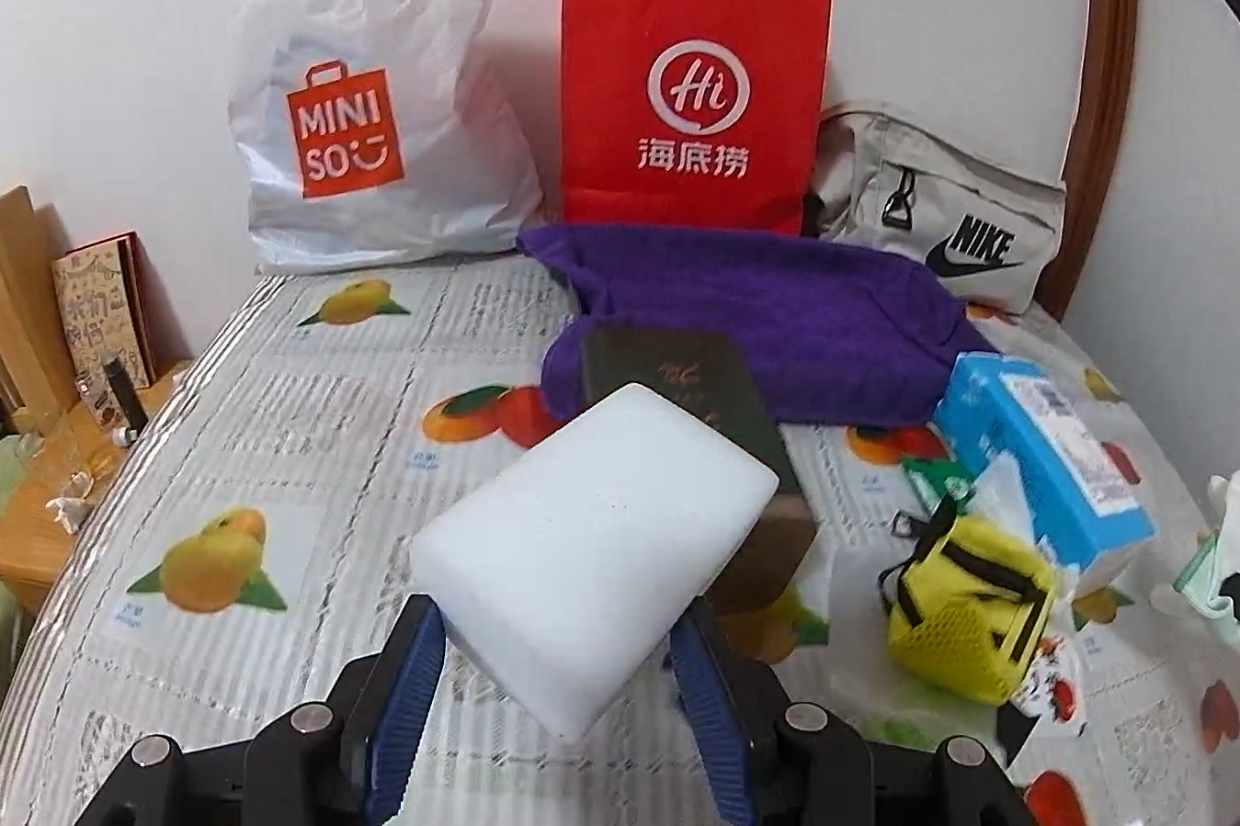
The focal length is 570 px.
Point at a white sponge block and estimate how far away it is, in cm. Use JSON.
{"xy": [558, 571], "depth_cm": 10.6}
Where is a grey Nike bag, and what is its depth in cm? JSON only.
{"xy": [905, 189], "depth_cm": 42.3}
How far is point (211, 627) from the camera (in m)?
0.209
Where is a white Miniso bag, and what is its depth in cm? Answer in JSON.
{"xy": [374, 131], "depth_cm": 33.7}
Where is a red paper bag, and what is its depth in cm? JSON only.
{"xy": [691, 65], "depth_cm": 36.8}
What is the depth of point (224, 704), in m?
0.185
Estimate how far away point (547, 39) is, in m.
0.438
